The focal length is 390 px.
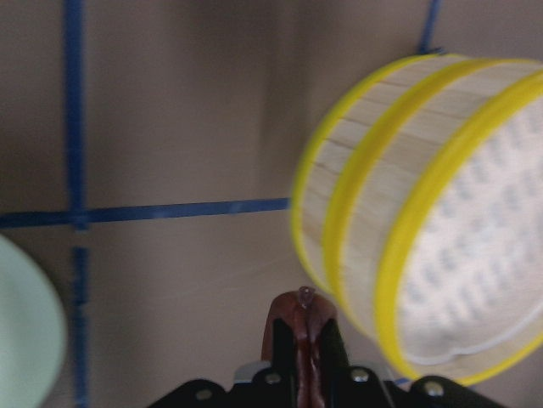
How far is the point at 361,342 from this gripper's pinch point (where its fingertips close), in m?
0.234

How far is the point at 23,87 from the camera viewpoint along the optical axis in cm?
21.1

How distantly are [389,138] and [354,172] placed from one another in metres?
0.029

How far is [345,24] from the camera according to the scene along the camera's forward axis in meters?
0.253

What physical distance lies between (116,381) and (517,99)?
0.324 meters

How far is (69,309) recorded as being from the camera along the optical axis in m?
0.263

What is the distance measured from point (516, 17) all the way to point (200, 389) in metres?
0.333

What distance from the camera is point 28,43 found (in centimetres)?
20.4

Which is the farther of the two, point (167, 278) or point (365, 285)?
point (167, 278)

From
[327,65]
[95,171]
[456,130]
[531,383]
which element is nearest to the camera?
[456,130]

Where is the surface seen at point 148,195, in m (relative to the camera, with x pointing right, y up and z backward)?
(-0.081, 0.006, -0.255)

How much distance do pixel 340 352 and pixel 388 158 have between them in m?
0.131

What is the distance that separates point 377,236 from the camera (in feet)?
0.722

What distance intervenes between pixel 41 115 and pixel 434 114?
0.223 m

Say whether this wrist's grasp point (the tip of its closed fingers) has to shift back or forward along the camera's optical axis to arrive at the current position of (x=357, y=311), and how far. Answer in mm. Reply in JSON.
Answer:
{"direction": "forward", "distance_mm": 87}

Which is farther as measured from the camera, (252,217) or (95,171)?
(252,217)

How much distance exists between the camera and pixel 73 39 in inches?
8.29

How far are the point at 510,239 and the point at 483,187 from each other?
4.9cm

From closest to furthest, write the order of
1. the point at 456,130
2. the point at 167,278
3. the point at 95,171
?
the point at 456,130, the point at 95,171, the point at 167,278

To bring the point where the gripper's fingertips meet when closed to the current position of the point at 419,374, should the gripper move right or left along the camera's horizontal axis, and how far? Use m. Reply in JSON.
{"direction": "right", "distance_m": 0.081}

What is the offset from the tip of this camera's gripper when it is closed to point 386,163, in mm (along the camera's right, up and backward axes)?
(53, 82, -68)

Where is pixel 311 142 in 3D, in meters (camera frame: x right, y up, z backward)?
(0.027, 0.044, -0.277)

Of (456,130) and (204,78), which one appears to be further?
(204,78)

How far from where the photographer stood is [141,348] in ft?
0.965

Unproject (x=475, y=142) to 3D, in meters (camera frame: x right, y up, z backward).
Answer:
(0.106, 0.033, -0.206)

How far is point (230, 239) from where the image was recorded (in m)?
0.287

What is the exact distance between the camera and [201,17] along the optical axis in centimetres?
22.5
